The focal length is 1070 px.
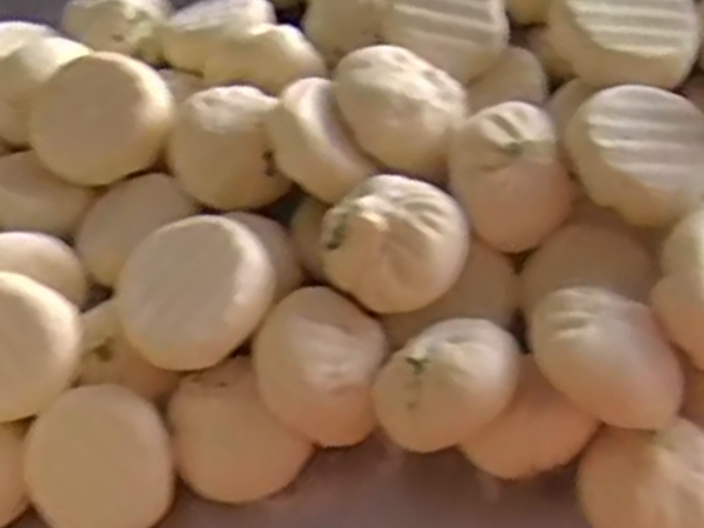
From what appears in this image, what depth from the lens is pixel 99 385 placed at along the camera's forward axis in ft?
1.82

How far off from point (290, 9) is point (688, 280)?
0.37m

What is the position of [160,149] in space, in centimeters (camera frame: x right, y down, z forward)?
(-11.1, -6.7, 63.3)

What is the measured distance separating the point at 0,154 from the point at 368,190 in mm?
272

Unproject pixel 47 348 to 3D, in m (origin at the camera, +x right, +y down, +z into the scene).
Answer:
(-0.153, 0.043, 0.550)

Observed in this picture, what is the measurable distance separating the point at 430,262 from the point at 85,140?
0.23 metres

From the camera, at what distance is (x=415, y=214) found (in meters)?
0.53

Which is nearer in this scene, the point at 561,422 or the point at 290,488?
the point at 561,422

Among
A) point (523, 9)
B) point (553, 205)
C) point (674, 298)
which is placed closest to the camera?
point (674, 298)

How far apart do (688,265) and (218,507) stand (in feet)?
0.88

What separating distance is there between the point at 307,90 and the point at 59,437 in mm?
225

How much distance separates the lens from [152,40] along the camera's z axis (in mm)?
729

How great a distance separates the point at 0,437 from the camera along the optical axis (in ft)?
1.83

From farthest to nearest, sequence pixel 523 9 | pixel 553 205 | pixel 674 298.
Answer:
pixel 523 9 → pixel 553 205 → pixel 674 298

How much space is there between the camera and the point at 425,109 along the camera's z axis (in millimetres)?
571

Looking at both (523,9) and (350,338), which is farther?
(523,9)

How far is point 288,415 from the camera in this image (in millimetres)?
538

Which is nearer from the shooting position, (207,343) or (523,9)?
(207,343)

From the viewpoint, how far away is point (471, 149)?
55.3 centimetres

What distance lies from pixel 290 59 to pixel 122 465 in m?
0.26

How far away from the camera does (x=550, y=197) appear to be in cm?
54.8

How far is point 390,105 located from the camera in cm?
56.7

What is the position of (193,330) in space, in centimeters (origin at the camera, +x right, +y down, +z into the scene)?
(-7.8, 3.3, 53.6)
